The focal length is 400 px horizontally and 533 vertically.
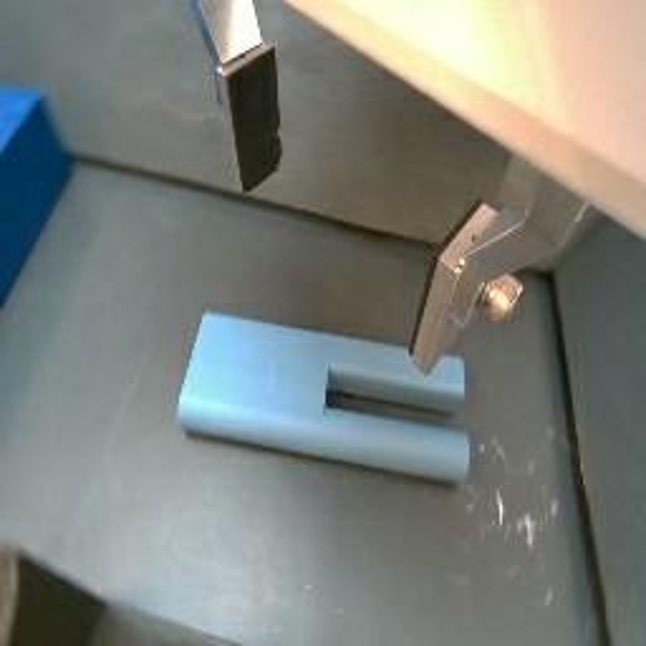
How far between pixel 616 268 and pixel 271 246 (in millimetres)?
223

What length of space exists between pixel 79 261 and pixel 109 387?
0.085m

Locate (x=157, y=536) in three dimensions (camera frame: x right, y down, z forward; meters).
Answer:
(-0.078, 0.079, 0.192)

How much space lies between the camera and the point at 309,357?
0.219m

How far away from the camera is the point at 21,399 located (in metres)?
0.221

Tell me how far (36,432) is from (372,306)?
0.204 metres

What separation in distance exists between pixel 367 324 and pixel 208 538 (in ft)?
0.437

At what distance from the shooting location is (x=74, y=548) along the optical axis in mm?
188

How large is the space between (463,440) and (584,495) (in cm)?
7.5

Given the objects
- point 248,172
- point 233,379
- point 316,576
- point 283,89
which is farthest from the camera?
point 283,89

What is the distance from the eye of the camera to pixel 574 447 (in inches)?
8.79

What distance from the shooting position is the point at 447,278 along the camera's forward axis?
115 millimetres

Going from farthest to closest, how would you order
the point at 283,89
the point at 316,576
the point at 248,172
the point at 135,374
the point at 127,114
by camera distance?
the point at 127,114 > the point at 283,89 > the point at 135,374 > the point at 316,576 > the point at 248,172

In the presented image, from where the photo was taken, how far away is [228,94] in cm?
14.5

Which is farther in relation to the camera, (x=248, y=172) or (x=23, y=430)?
(x=23, y=430)

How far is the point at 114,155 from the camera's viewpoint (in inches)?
12.02

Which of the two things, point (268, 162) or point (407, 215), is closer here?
point (268, 162)

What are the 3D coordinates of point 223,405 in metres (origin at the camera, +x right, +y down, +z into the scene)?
(-0.048, 0.032, 0.204)

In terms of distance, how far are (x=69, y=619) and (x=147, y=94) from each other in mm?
260

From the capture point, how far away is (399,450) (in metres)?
0.199

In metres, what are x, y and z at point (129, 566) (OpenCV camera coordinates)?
(-0.088, 0.087, 0.186)

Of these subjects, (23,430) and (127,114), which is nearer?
(23,430)

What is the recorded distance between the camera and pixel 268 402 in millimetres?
206
